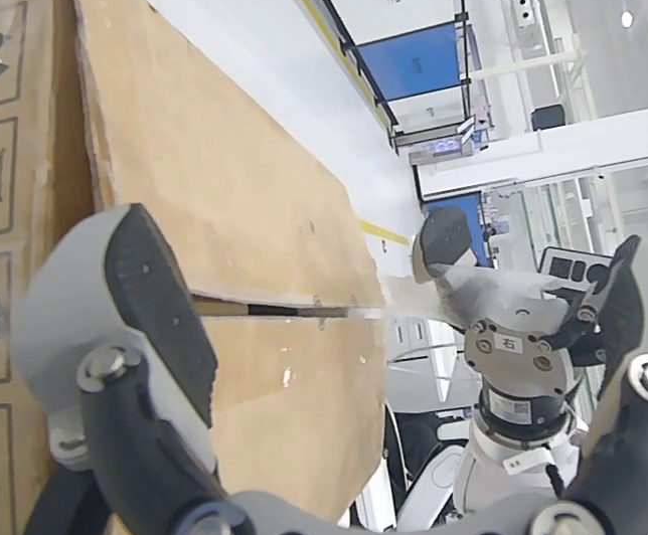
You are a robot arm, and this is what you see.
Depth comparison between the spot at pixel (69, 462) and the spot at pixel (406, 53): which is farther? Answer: The spot at pixel (406, 53).
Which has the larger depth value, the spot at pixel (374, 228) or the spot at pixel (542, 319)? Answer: The spot at pixel (374, 228).
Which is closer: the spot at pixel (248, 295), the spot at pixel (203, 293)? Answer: The spot at pixel (203, 293).
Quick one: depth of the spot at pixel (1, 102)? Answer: Approx. 142 mm.
